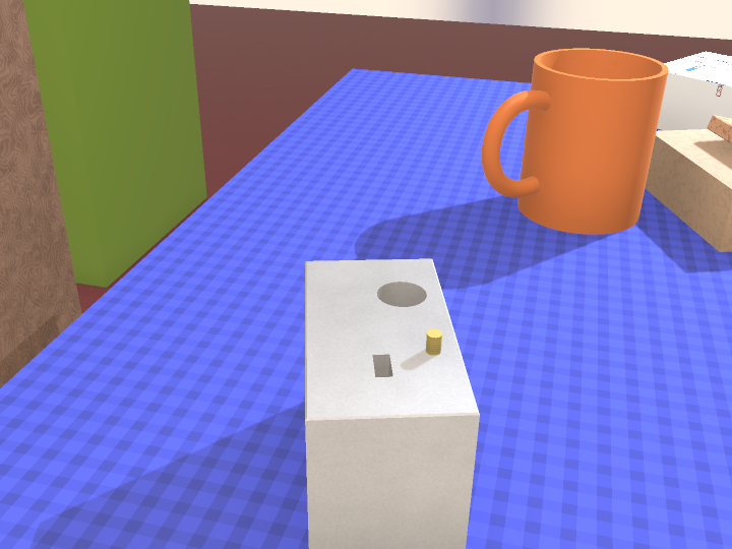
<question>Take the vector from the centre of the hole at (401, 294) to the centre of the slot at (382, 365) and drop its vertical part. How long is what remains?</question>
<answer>4.0 cm</answer>
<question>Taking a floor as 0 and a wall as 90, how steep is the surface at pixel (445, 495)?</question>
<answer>90°</answer>
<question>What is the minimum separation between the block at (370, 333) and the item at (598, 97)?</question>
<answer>15.3 cm</answer>
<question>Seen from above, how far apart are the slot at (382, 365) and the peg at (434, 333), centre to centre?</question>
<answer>1.7 cm</answer>
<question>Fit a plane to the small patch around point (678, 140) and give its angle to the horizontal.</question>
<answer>0°</answer>
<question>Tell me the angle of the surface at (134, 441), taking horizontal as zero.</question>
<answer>0°</answer>
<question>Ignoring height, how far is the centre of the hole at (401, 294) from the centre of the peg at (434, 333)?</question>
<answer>3.3 cm</answer>
